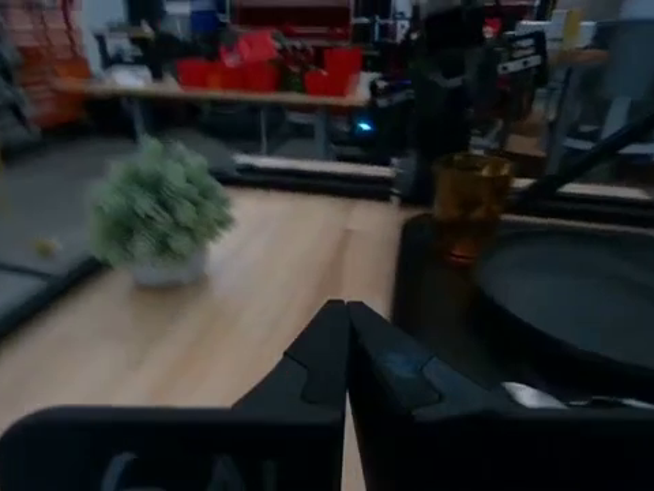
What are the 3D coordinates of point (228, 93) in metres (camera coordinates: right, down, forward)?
(-0.469, -0.717, 2.072)

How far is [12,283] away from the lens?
194.1 cm

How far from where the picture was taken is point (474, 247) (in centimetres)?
51.9

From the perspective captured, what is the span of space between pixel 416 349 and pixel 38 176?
149.15 inches

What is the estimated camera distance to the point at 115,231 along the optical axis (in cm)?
39.2

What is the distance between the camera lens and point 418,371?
7.0 cm

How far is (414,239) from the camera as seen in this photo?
1.842ft

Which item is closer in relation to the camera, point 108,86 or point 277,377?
point 277,377

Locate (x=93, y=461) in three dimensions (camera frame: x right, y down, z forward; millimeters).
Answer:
(-18, 17, 33)

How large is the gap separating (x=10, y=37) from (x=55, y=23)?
0.37 metres

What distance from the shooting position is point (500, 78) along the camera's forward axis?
0.48 meters

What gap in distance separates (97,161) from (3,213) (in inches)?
40.47

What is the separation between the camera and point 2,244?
2233mm

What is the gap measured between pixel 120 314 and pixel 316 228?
0.28 meters

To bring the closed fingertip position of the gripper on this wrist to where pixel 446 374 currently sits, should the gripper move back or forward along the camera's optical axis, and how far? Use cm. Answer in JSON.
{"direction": "back", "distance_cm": 4.0}

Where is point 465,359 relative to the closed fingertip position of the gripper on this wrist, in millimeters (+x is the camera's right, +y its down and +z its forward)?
(109, 75, 262)

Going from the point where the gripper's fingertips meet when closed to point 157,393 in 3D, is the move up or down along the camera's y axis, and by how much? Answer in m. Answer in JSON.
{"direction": "down", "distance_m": 0.088}

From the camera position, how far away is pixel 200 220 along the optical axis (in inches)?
16.53

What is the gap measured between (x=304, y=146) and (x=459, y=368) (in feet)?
9.39

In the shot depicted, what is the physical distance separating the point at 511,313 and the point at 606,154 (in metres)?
0.35

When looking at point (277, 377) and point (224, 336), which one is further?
point (224, 336)

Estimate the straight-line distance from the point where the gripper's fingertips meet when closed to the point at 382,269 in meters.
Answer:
0.40

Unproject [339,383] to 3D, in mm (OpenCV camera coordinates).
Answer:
(2, 21, 65)

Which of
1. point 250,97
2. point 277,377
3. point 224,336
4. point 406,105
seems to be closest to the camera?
point 277,377

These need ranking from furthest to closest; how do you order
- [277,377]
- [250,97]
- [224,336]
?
1. [250,97]
2. [224,336]
3. [277,377]

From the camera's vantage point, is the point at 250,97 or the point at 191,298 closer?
the point at 191,298

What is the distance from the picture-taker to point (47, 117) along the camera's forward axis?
11.640 feet
